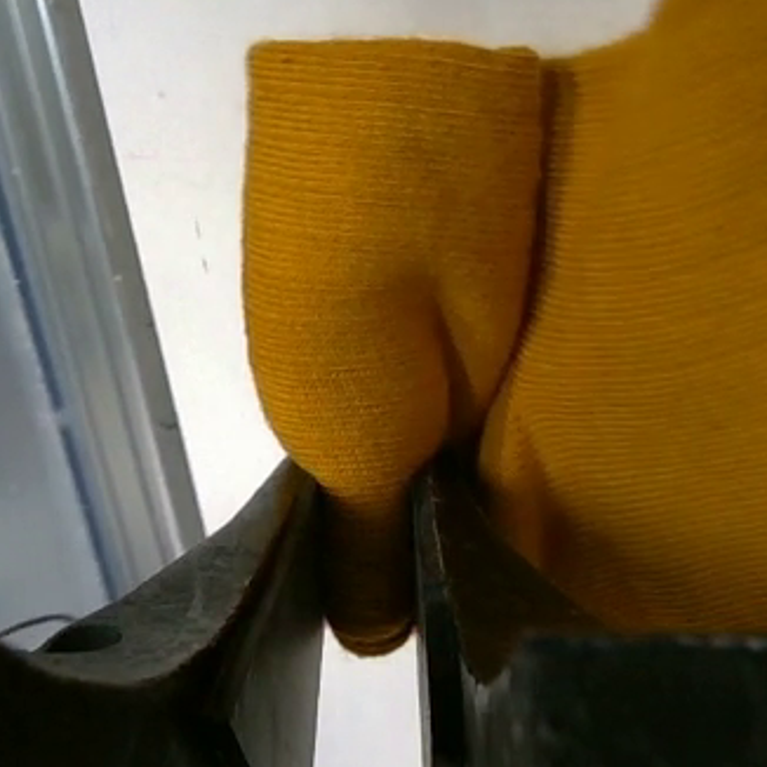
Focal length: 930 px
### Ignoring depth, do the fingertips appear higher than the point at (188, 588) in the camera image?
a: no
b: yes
b

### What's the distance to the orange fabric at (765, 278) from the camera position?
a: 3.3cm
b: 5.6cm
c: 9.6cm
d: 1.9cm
c

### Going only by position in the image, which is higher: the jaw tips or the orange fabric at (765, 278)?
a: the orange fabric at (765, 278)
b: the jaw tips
a

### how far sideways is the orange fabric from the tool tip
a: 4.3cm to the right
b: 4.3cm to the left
a

